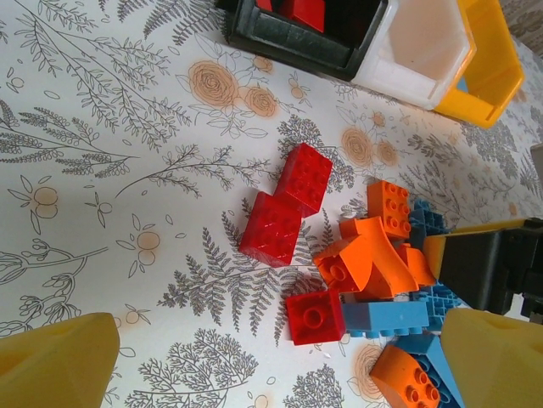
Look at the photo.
distance camera the white bin at (419, 48)
Give it in inches.
Answer:
Close to 14.0 inches.
Report the depth value at the blue brick at (374, 319). Give it in inches.
Answer:
The depth is 9.0 inches.
Teleop here, how wide is the red lego at (302, 184) so I can set the jaws? Give it in inches.
Answer:
About 1.4 inches across.
Depth comparison between the yellow bin at (495, 76) and the red lego at (302, 184): which is farther?
Answer:
The yellow bin is further.
